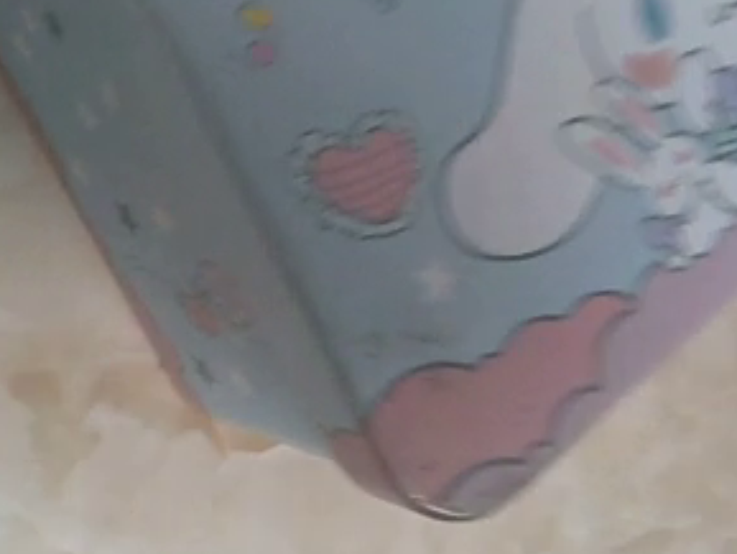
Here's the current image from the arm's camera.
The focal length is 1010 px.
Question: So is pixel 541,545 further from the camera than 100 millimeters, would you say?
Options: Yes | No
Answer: Yes

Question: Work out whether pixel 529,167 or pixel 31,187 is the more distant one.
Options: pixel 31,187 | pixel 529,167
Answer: pixel 31,187

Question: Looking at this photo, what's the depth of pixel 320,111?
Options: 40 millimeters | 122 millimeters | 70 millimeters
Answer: 122 millimeters

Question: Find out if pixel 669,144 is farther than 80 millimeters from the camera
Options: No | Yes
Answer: Yes

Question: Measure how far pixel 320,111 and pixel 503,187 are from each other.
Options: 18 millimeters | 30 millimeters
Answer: 30 millimeters

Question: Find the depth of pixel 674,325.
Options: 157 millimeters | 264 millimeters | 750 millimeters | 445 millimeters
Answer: 157 millimeters

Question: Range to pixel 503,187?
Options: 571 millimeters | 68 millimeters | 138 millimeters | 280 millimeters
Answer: 138 millimeters

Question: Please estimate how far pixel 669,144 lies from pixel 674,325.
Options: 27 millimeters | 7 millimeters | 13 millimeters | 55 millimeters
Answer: 27 millimeters

